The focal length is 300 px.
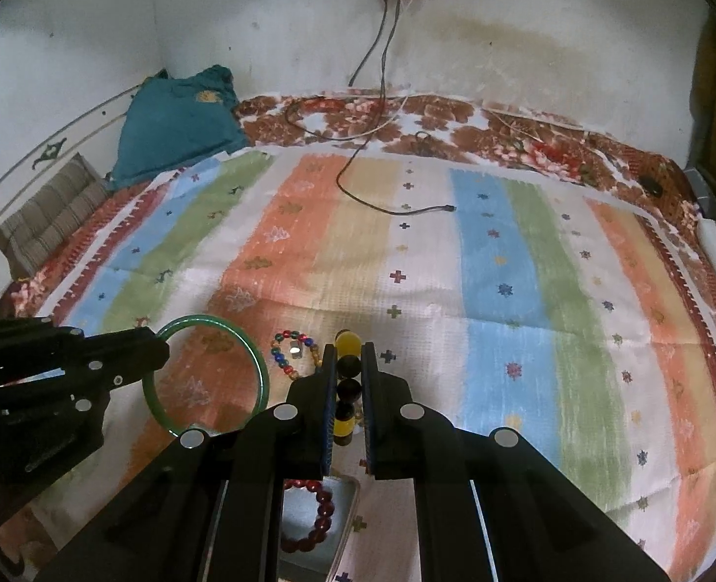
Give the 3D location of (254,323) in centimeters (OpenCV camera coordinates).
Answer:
(-12.0, 3.8, 33.7)

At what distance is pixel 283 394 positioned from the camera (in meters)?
0.28

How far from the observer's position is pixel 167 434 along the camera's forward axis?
23.1 centimetres

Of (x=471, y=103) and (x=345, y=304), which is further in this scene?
(x=471, y=103)

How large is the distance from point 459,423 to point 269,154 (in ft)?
2.12

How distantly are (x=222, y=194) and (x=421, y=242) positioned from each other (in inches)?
15.31

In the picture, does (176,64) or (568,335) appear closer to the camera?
(568,335)

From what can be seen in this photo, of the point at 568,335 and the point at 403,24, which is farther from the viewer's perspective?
the point at 403,24

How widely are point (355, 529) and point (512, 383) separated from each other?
0.21 m

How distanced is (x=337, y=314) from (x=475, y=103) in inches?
30.84

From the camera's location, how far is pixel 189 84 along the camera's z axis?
74.8cm

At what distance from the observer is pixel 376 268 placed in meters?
0.39

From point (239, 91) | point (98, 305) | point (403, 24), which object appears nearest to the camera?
point (98, 305)

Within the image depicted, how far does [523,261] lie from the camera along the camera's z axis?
393 mm

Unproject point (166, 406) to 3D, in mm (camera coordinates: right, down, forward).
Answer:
(-198, 122, 251)

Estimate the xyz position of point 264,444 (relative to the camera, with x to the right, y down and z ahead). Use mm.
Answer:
(-22, 37, 64)

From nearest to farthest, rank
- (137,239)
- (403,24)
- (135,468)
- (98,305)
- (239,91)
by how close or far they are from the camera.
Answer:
(135,468), (98,305), (137,239), (403,24), (239,91)

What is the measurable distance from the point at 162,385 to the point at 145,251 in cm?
28.3

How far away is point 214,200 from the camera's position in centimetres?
51.2

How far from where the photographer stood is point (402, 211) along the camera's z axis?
18.53 inches

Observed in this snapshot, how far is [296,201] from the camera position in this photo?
1.620ft

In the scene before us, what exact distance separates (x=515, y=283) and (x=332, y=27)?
887 millimetres

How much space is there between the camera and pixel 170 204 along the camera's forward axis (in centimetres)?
52.4
